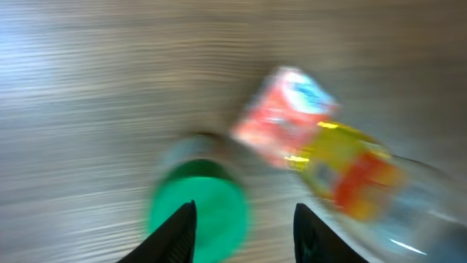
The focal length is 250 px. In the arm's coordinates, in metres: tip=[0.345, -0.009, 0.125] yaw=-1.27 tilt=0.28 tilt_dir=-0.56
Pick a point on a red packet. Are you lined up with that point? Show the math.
Red packet: at (275, 128)
Spot straight below the gripper: (212, 126)
Offset right in the picture ≈ 0.049 m
Offset up in the picture ≈ 0.005 m
Picture right, in the arm's axes = (cos(yaw), sin(yaw)) = (cos(-1.27), sin(-1.27)) = (0.296, -0.955)
Picture up, in the arm's axes = (-sin(yaw), cos(yaw)) = (0.955, 0.296)
Move = offset right * picture right + offset up * picture up = 0.049 * (0.296, -0.955) + 0.005 * (0.955, 0.296) = (0.019, -0.045) m
Goal = tip + move = (0.345, -0.009) + (0.019, -0.045) = (0.364, -0.054) m
Distance to move = sqrt(0.019^2 + (-0.045)^2) = 0.049 m
Lined up (within 0.02 m)? 0.049 >= 0.02, so no
